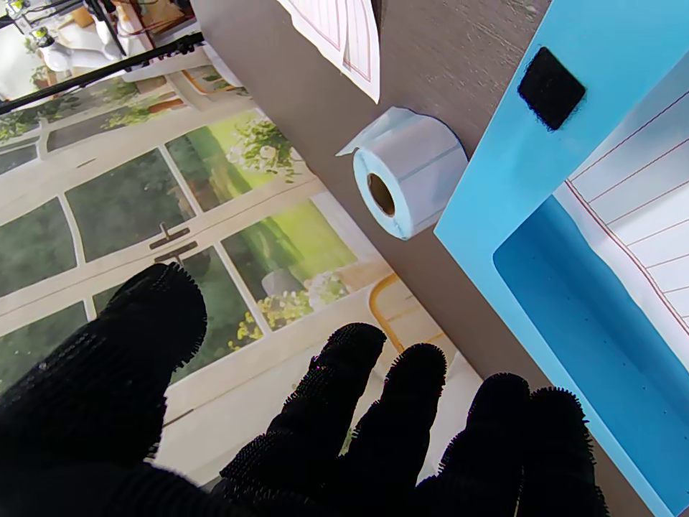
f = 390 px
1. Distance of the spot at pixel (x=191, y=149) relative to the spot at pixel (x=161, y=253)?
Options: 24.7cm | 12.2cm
24.7cm
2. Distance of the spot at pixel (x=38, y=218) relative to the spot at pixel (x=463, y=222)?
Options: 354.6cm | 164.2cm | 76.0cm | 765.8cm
76.0cm
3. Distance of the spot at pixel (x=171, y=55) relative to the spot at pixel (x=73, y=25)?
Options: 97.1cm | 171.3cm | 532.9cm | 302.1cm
171.3cm
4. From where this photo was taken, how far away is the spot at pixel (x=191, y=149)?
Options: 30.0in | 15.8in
30.0in
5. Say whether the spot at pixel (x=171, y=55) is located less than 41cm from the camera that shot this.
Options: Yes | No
No
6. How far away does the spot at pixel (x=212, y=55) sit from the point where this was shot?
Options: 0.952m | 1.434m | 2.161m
0.952m
